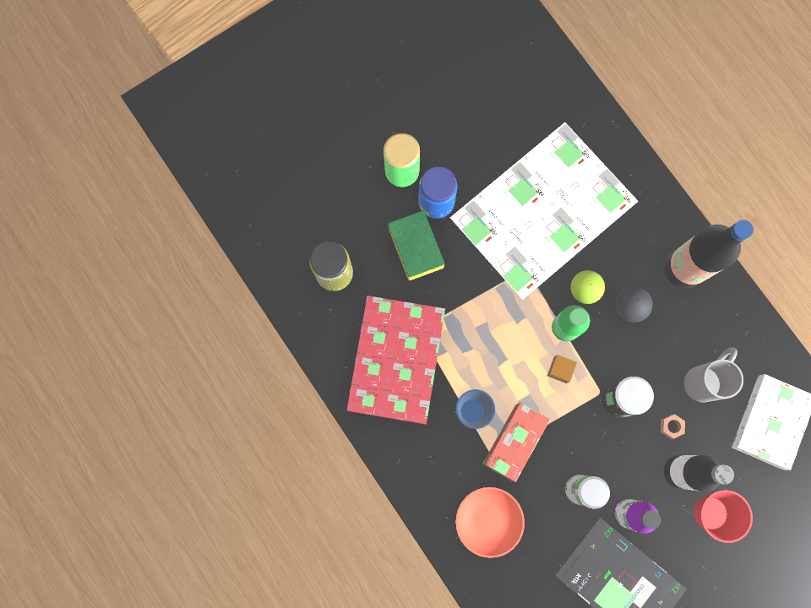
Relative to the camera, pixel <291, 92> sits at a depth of 1.7m.
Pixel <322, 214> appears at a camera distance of 1.7m.
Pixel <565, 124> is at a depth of 1.7m.
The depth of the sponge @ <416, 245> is 1.7m.
